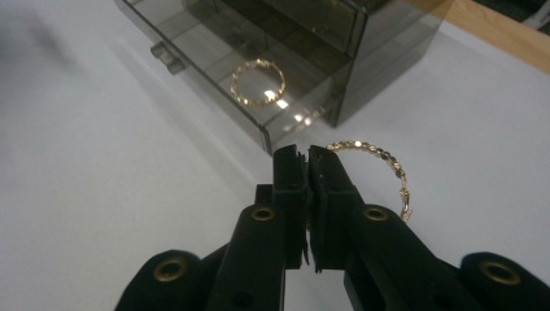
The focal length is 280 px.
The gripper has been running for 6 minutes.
Between pixel (107, 271) and the drawer seen at (258, 82), which is nearer the lens? Use a full sentence.
Answer:
Of the drawer seen at (258, 82) and pixel (107, 271), the camera is closer to pixel (107, 271).
quick check: pixel (116, 138) or pixel (183, 235) closer to cam? Use a full sentence.
Answer:
Between pixel (183, 235) and pixel (116, 138), the nearer to the camera turns out to be pixel (183, 235).
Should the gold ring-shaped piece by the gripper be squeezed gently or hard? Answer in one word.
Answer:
Gently
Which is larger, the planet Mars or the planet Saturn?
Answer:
Saturn is larger than Mars.
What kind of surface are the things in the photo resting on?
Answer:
They are resting on a plain white surface.
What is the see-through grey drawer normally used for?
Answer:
It is normally used for storing small items.
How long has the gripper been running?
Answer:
The gripper has been running for 6 minutes.
Assess if pixel (47, 257) is at a larger distance from the camera than pixel (344, 197).
Answer:
yes
